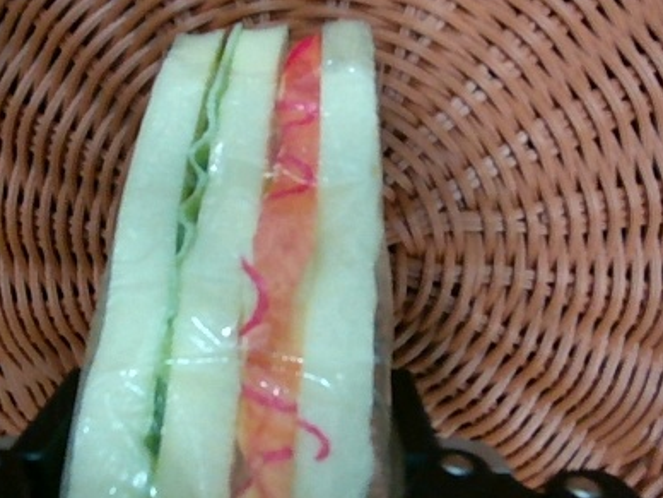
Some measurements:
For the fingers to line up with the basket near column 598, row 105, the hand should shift 3.4 in to the right.
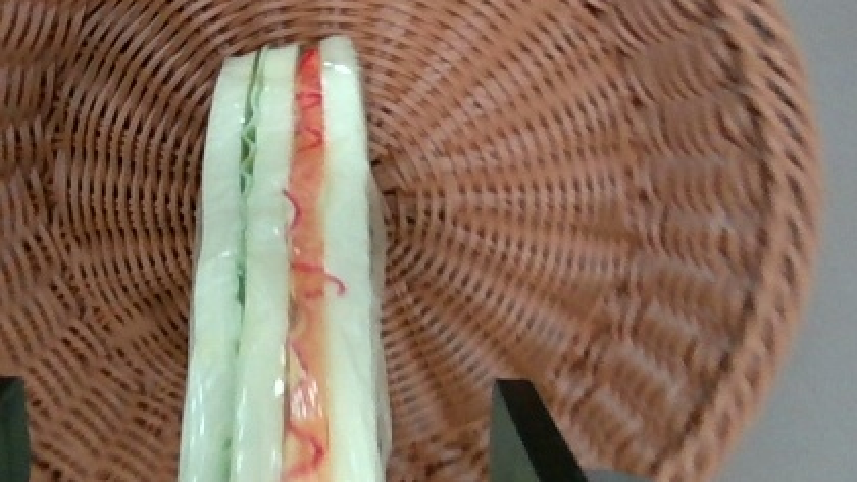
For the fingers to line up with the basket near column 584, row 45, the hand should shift 4.1 in to the right.
